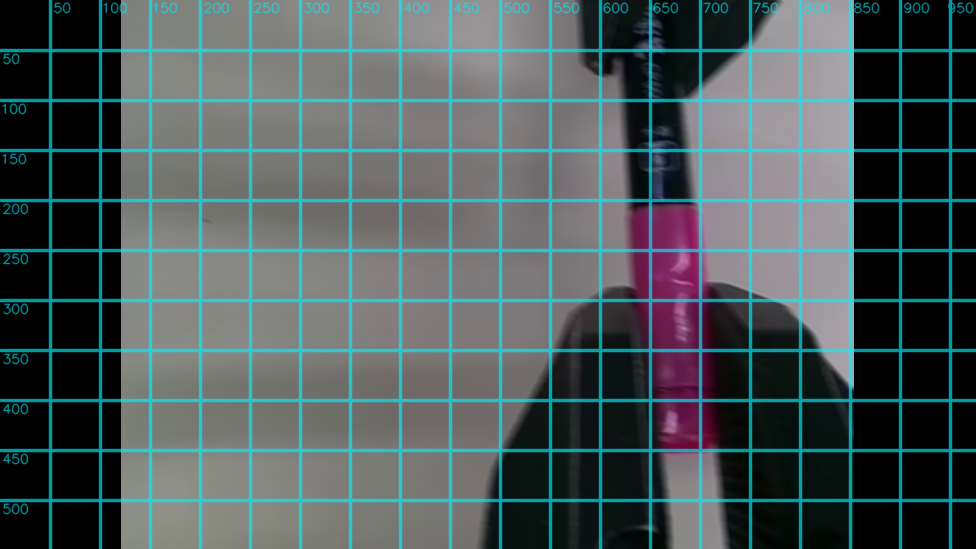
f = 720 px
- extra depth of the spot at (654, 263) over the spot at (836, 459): 37 millimeters.
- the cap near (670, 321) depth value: 95 millimeters.
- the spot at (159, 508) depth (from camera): 128 millimeters.
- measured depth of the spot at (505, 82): 174 millimeters.
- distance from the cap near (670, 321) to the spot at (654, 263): 9 millimeters.
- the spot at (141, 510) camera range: 127 millimeters.
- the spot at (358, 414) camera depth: 143 millimeters.
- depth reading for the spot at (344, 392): 143 millimeters.
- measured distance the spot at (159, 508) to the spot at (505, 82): 115 millimeters.
